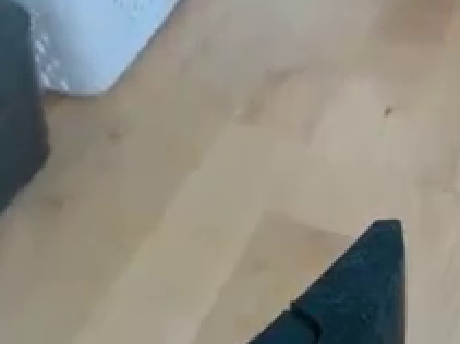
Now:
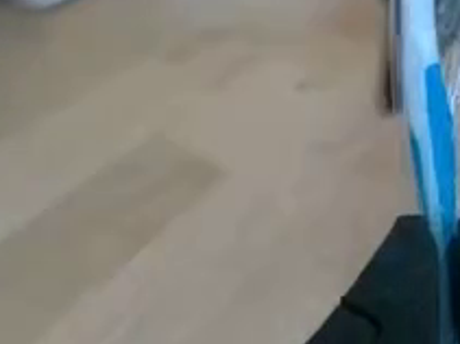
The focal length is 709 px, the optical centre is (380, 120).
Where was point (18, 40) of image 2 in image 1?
[91, 139]
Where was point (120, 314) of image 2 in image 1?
out of view
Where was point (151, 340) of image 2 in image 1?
out of view
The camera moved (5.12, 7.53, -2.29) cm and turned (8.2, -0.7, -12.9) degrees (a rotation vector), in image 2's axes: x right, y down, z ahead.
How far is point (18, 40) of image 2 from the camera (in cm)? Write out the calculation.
Same point in image 1: (91, 139)
Lens distortion: small
Corrected for the turn = (91, 139) rotated by (-8.2, 0.7, 12.9) degrees = (91, 176)
Disparity in y = 176 - 40 = 136 px
Pixels from centre = 176 - 120 = 56 px
Depth = (focal length * move down - pixels from centre * move ahead) / disparity = (709 * 7.53 - 56 * (-2.29)) / 136 = (5338.77 - (-128.24)) / 136 = 5467.01 / 136 = 40.2 cm
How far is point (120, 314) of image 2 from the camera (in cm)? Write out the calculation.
Same point in image 1: out of view, so can't triangulate
Estimated depth: about 28.4 cm
